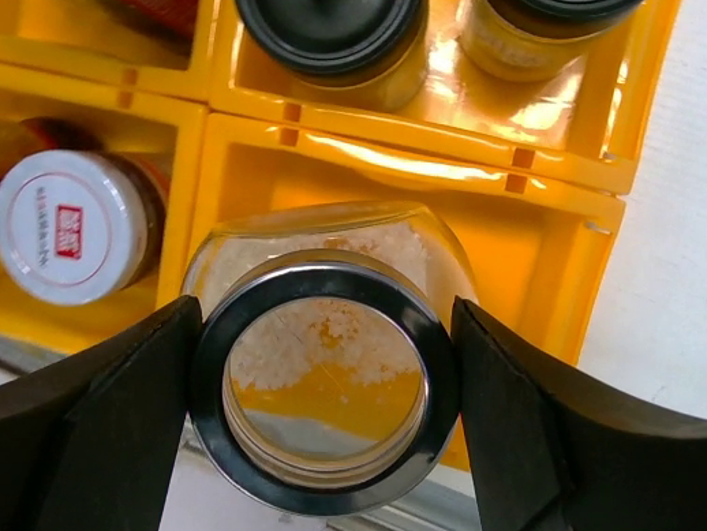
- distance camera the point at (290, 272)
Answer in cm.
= 12.4
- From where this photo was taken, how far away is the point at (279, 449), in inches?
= 5.4
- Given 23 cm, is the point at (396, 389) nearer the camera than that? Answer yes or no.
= yes
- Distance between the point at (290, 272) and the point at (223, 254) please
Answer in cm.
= 5.7
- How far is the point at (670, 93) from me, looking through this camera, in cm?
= 25.4
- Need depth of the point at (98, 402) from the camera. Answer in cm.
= 8.8
